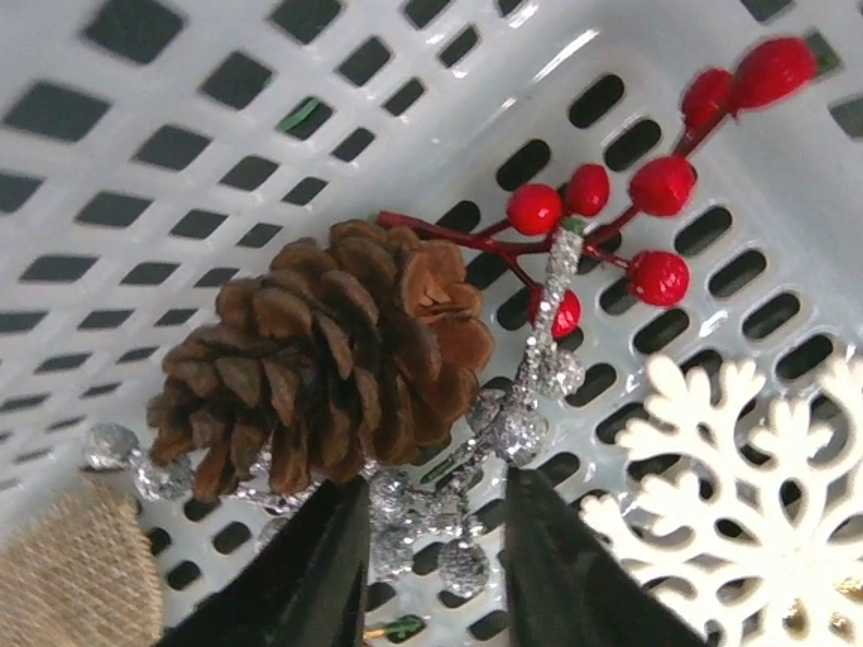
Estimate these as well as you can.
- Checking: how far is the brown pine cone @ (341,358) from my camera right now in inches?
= 2.9
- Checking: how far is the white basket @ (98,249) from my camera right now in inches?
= 2.7
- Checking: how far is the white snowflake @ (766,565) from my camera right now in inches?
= 4.1
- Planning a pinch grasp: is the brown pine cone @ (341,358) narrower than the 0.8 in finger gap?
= no
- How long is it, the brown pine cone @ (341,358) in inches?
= 1.9
